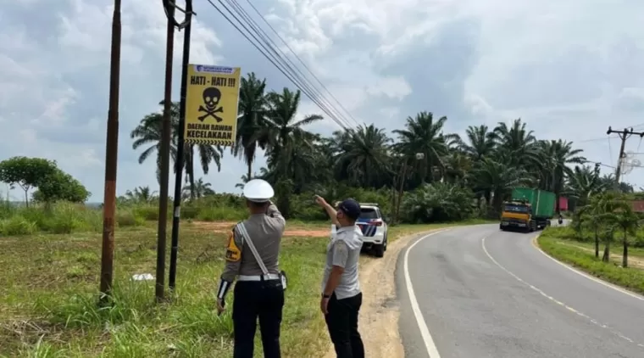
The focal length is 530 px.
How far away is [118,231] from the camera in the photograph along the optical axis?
1031 inches

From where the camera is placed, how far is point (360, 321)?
854cm

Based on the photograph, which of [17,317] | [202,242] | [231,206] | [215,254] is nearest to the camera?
[17,317]

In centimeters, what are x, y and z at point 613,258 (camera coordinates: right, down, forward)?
(1643, 446, 2986)

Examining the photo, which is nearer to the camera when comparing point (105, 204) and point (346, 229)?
point (346, 229)

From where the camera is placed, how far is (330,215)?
18.0ft

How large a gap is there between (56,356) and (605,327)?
8477mm

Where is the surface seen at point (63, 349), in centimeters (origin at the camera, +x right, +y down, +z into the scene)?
(-256, 169, 525)

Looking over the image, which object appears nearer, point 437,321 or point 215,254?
point 437,321

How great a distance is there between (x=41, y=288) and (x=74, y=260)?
4047mm

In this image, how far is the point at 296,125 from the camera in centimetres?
5356

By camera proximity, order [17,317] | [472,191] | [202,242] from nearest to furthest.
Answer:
[17,317], [202,242], [472,191]

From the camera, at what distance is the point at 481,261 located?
63.6 feet

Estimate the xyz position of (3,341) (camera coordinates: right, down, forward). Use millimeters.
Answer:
(-3501, 1785, 5836)

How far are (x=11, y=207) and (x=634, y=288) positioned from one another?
2499cm

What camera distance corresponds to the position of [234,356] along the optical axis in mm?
4508

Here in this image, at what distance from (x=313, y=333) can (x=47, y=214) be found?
21866 mm

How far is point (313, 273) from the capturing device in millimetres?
12719

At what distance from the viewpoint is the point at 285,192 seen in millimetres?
48656

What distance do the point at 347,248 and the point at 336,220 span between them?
388mm

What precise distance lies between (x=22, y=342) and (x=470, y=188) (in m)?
68.1

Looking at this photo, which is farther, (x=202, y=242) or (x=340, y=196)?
(x=340, y=196)

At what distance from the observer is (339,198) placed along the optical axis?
49406 millimetres
